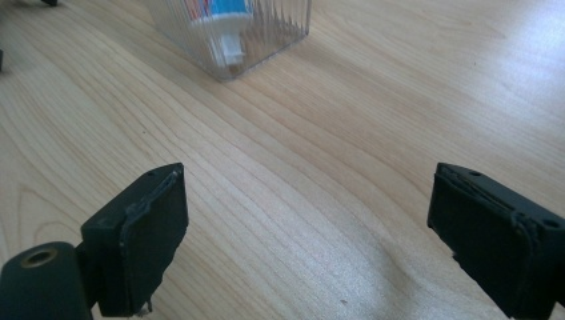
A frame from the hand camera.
Range to the surface at <283, 272>, in cm? Roughly is fine. -> 12 centimeters
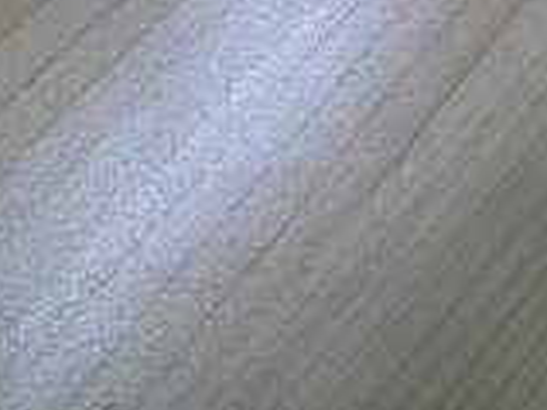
Range to the surface at <182, 199>, in cm? Roughly is fine. -> 10 centimeters
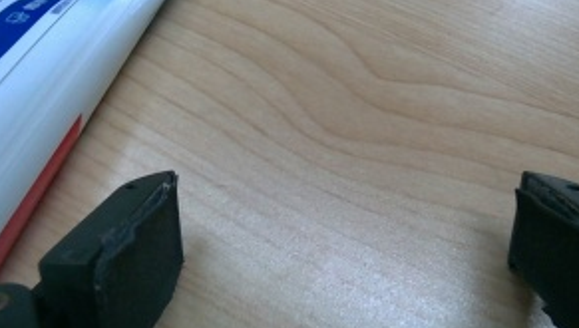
Range to the surface at <438, 291>, in cm? Roughly is fine. -> 10 centimeters
